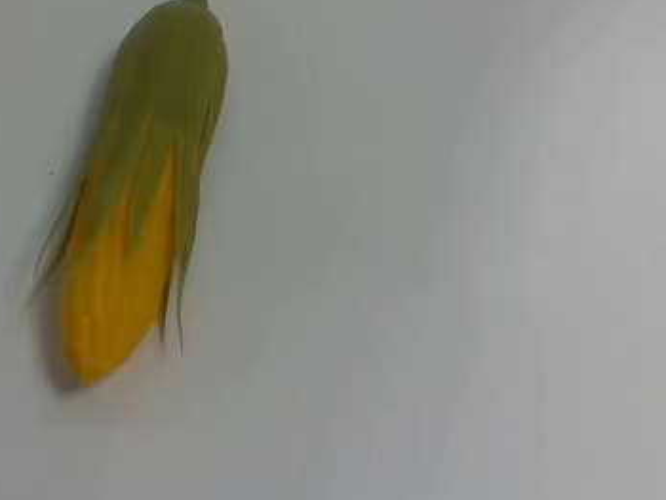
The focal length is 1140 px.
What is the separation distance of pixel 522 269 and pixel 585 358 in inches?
1.75

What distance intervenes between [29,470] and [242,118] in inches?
7.15

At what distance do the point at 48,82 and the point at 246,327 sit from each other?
151mm

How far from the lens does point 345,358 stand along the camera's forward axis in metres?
0.437

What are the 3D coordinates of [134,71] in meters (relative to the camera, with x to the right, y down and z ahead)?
(-0.082, -0.073, 0.464)

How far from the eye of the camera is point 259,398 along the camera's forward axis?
42.3 cm

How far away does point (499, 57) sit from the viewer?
0.543m

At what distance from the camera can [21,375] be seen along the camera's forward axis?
1.368ft

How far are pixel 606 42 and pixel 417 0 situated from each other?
0.092 m

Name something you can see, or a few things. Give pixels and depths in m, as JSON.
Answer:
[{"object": "corn", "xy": [134, 187], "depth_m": 0.422}]

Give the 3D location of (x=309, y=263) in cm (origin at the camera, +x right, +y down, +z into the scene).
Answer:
(-1.0, 0.5, 46.1)

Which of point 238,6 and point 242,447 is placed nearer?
point 242,447

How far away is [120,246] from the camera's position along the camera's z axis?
1.341ft

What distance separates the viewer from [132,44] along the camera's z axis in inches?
18.81

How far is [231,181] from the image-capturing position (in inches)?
18.91

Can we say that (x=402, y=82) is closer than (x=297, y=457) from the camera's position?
No

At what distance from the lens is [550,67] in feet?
1.780
